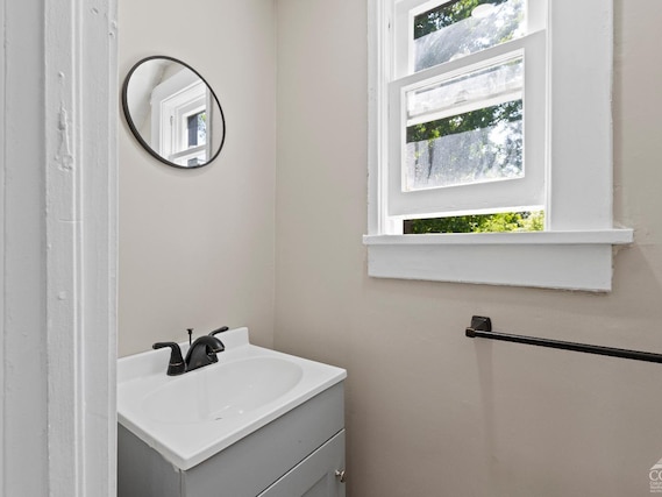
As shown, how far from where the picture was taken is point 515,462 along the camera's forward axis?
2.97ft

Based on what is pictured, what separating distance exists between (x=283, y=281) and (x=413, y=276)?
592 millimetres

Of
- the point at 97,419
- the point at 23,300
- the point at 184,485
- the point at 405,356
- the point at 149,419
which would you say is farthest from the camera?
the point at 405,356

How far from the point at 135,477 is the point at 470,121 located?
4.22 ft

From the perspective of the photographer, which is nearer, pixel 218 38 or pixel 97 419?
pixel 97 419

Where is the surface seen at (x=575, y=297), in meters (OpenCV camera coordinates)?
(0.60, 0.12, 0.83)

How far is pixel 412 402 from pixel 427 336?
0.22 meters

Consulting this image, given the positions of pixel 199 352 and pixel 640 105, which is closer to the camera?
pixel 640 105

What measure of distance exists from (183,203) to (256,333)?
60 cm

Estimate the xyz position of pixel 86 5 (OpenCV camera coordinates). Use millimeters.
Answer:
(-210, -209, 277)

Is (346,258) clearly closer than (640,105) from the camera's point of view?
No

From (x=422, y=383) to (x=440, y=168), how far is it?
0.69 metres

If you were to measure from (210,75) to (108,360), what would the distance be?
118 cm

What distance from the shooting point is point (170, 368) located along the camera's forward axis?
99 centimetres

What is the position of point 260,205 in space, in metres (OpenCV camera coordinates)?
(-0.30, -0.18, 1.38)

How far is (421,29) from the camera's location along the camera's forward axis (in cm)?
113

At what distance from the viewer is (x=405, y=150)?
3.74ft

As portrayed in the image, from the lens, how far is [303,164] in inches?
52.5

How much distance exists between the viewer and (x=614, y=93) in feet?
2.59

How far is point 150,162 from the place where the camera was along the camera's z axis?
3.39 ft

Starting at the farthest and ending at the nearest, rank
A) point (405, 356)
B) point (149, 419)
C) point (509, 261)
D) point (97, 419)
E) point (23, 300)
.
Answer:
point (405, 356), point (509, 261), point (149, 419), point (97, 419), point (23, 300)

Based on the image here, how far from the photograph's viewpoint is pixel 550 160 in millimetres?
861

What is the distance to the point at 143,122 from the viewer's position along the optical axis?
3.34 feet
